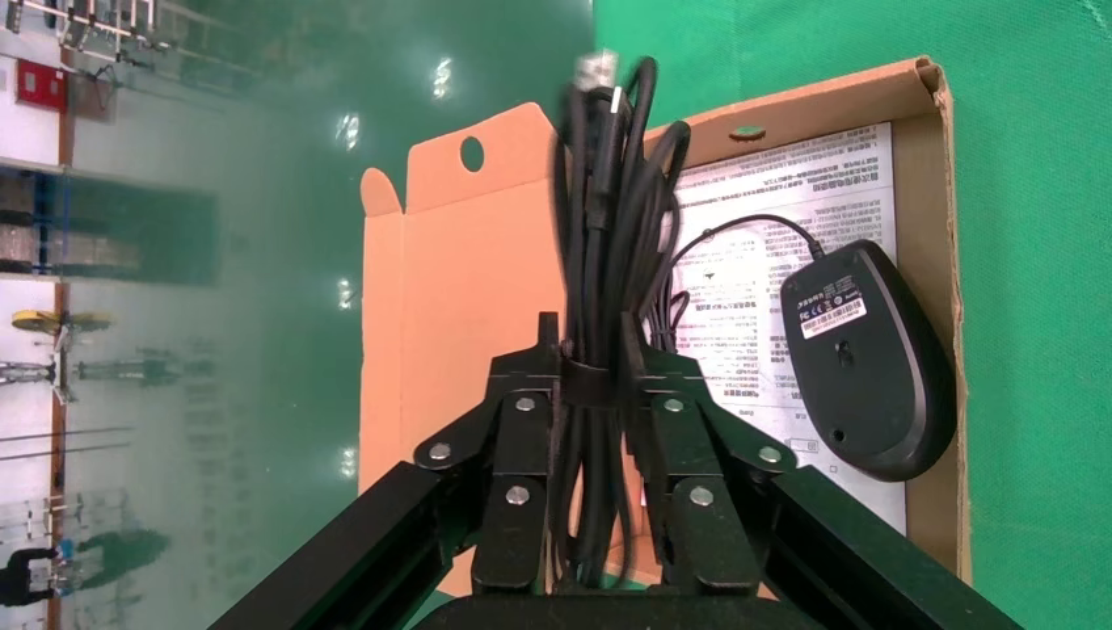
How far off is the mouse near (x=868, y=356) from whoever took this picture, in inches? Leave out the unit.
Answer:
10.0
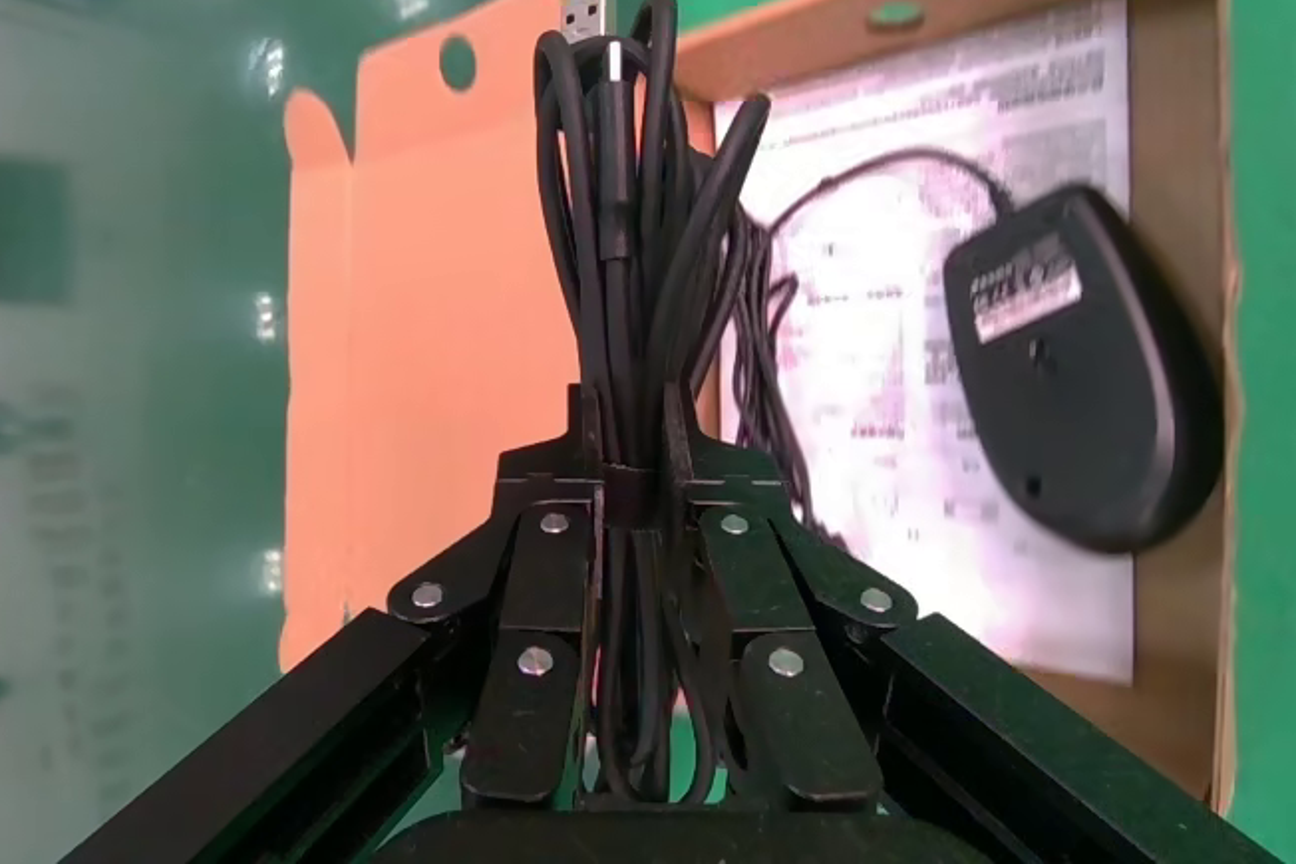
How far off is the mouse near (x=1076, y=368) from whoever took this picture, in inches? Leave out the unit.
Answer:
9.7
